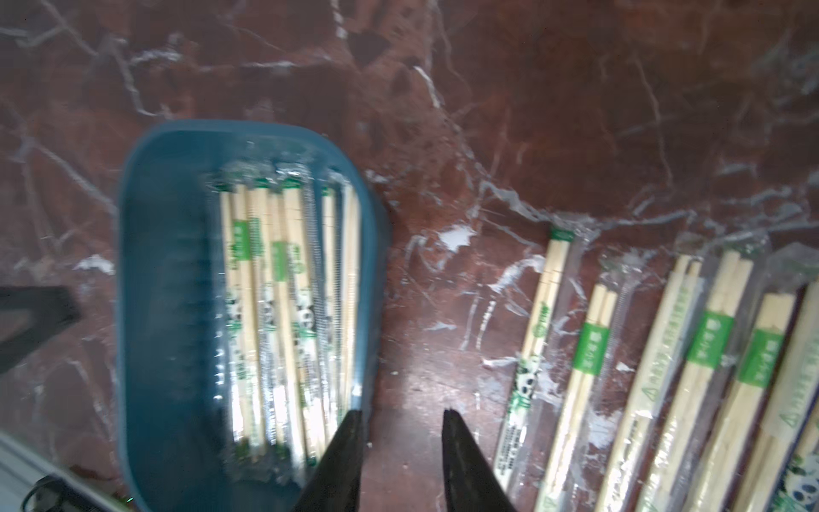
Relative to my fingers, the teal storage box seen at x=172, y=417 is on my left.
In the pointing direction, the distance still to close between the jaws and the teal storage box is 7.7 cm.
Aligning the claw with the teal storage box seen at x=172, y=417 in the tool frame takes 17.0 cm left and 10.5 cm down.
